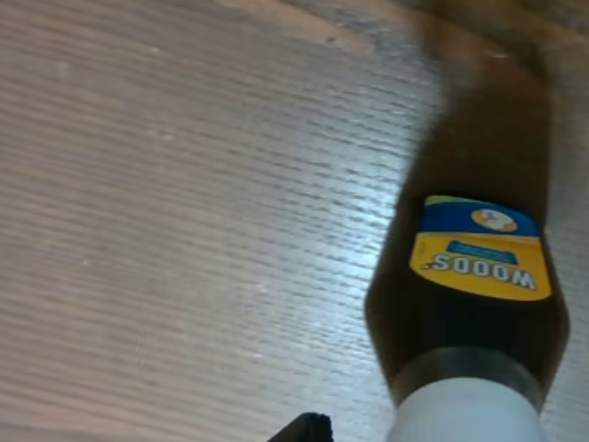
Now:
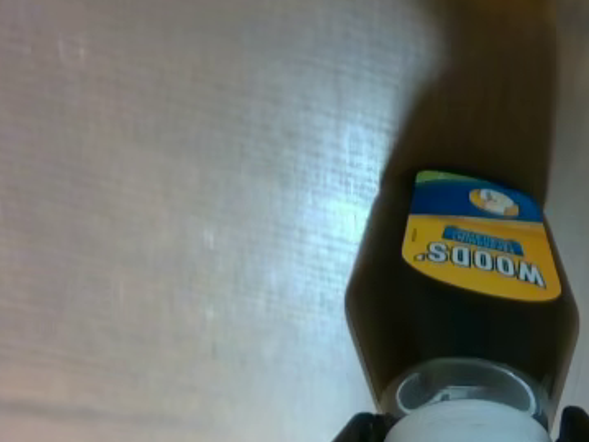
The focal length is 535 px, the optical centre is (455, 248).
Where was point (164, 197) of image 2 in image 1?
[226, 255]
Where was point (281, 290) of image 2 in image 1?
[323, 334]
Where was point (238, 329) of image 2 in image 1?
[284, 370]
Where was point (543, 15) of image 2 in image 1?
[551, 101]
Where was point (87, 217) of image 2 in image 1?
[160, 272]
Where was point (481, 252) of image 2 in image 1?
moved
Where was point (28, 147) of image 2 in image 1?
[116, 214]
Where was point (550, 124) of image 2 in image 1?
[559, 190]
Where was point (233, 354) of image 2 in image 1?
[279, 392]
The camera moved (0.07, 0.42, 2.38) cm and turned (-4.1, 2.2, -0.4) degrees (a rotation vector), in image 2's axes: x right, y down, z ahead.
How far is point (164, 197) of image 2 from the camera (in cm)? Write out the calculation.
Same point in image 1: (226, 255)
Lens distortion: small
With the camera's turn undone = (226, 255) rotated by (4.1, -2.2, 0.4) degrees = (201, 215)
Disparity in x = 201 − 164 = 37 px
Pixels from centre = 201 − 455 = -254 px
Depth = (focal length × move right − pixels from centre × move ahead) ÷ disparity = (535 × 0.07 − (-254) × 2.38) ÷ 37 = (37.45 − (-604.52)) ÷ 37 = 641.97 ÷ 37 = 17.4 cm
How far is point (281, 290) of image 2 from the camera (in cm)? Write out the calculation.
Same point in image 1: (323, 334)
Lens distortion: small
With the camera's turn undone = (323, 334) rotated by (4.1, -2.2, 0.4) degrees = (302, 295)
Disparity in x = 302 − 281 = 21 px
Pixels from centre = 302 − 455 = -153 px
Depth = (focal length × move right − pixels from centre × move ahead) ÷ disparity = (535 × 0.07 − (-153) × 2.38) ÷ 21 = (37.45 − (-364.14)) ÷ 21 = 401.59 ÷ 21 = 19.1 cm
